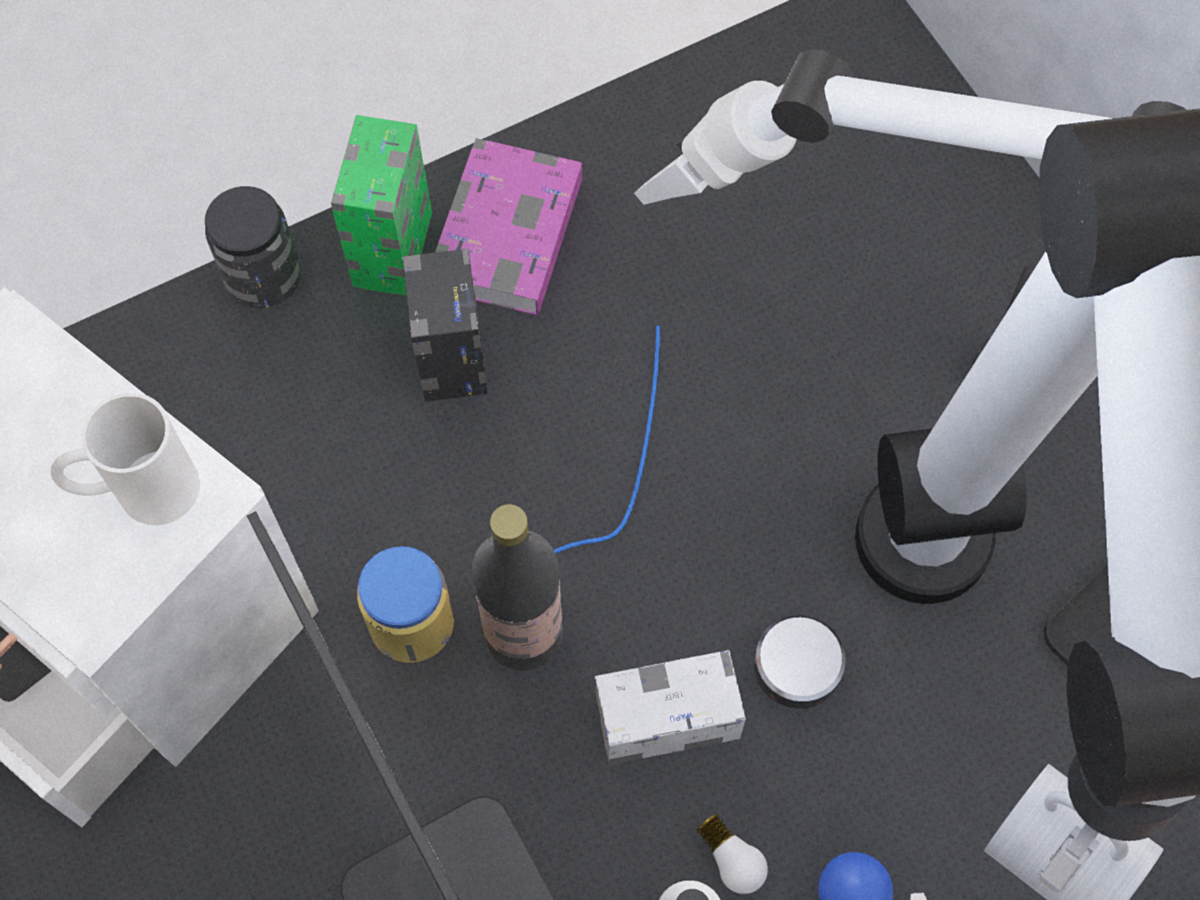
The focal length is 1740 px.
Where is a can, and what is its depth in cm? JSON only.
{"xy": [799, 661], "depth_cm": 165.4}
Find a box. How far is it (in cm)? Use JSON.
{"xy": [444, 324], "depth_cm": 167.4}
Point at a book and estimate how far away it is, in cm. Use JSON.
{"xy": [511, 221], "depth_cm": 184.7}
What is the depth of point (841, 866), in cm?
155.5
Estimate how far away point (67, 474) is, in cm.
144.1
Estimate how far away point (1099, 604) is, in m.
1.710
